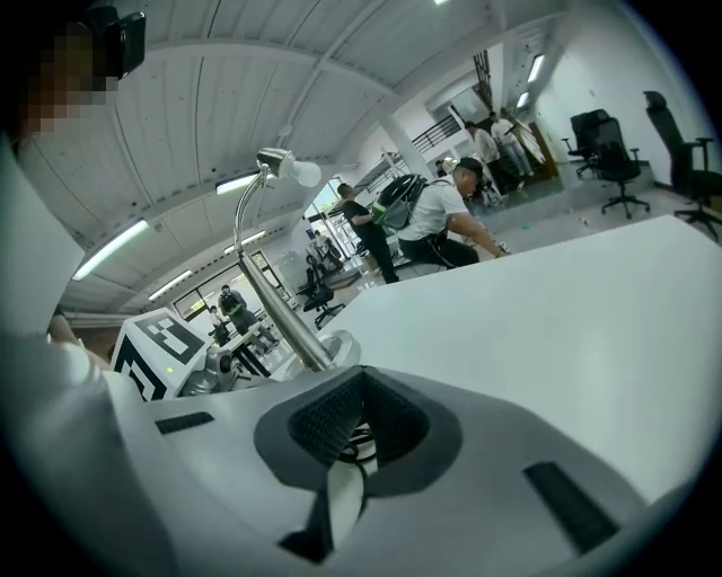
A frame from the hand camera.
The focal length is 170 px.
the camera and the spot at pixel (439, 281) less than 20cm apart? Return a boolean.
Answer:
false
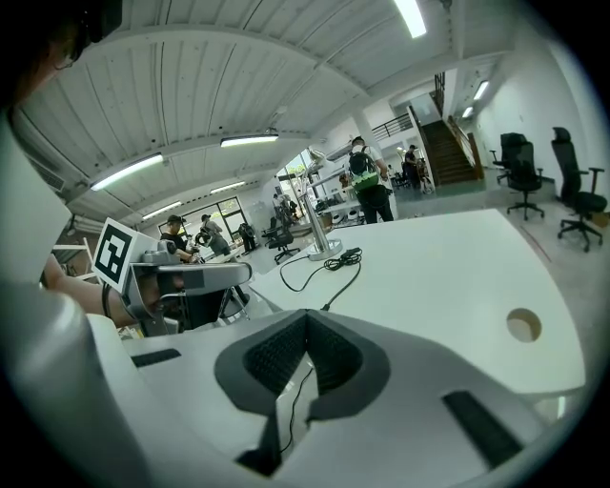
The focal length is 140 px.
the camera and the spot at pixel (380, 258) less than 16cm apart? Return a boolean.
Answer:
false
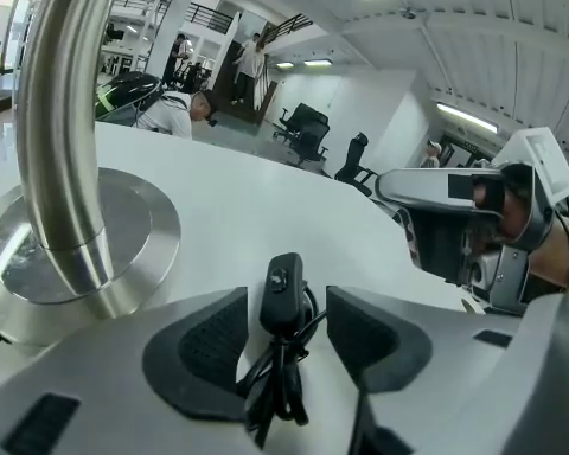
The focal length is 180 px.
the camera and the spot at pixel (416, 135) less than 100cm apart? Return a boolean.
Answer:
false
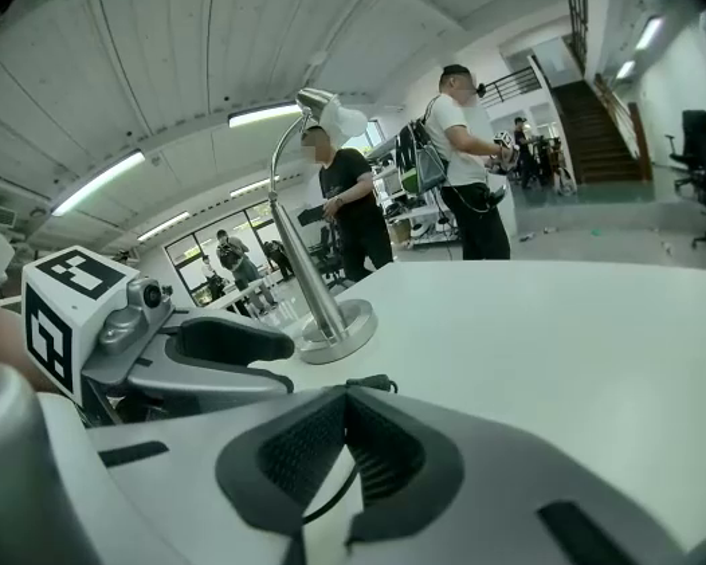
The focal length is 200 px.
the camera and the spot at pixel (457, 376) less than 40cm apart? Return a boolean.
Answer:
true
